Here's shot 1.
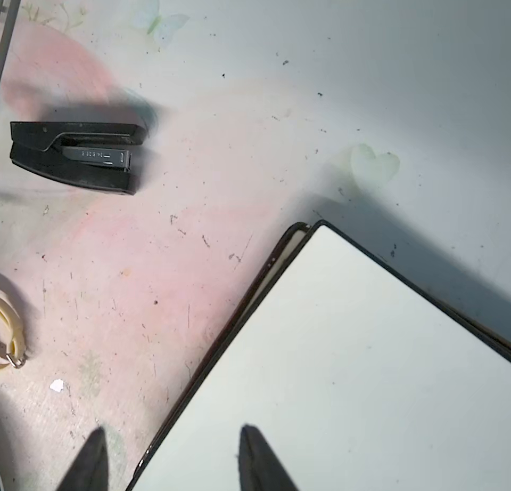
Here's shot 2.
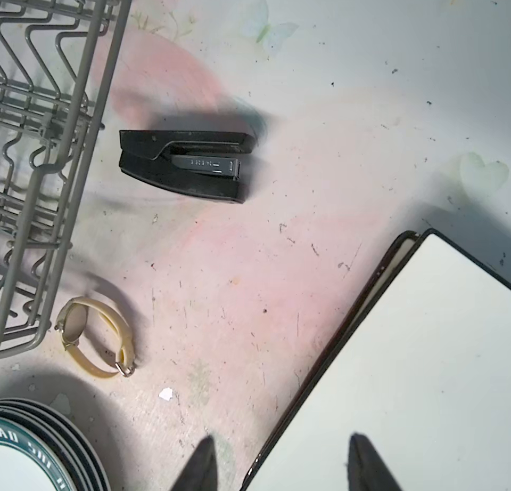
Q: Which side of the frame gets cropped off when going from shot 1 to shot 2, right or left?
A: Right
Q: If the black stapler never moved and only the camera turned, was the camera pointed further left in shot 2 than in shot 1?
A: Yes
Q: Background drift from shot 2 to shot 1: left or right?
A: Left
